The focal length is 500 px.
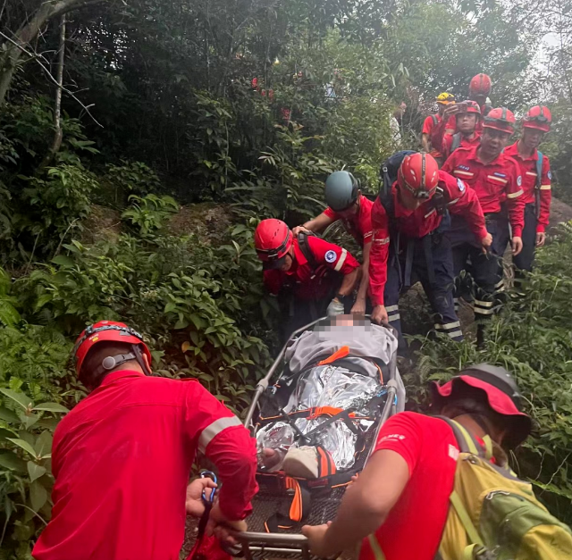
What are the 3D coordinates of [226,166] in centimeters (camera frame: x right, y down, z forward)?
(-93, -177, 779)

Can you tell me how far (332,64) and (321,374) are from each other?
6.72 metres

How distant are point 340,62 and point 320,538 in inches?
344

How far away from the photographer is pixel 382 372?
146 inches

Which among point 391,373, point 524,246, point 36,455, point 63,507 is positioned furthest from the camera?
point 524,246

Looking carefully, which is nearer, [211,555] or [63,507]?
[63,507]

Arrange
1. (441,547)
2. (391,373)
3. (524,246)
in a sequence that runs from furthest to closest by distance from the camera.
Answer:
(524,246)
(391,373)
(441,547)

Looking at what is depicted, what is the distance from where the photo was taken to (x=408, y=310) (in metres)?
6.20

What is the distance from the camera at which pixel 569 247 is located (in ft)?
20.5

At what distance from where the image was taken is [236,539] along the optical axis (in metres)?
2.31

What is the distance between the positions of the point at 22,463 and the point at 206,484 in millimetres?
1225

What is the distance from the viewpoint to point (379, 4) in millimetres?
7406

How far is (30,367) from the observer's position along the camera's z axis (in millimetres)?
3773

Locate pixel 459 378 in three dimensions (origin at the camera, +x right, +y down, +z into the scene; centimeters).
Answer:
(65, 37, 186)

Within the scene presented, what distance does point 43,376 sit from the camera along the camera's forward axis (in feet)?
12.5

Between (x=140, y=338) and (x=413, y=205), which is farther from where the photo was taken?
(x=413, y=205)

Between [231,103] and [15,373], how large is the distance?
5.66 m

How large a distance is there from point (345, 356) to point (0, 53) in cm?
451

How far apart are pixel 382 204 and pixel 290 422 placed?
94.0 inches

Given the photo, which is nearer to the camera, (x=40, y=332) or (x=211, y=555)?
(x=211, y=555)

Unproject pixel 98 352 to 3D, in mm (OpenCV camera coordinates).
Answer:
(-838, 324, 2232)

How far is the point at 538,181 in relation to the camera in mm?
5816

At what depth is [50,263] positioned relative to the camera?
19.0 feet
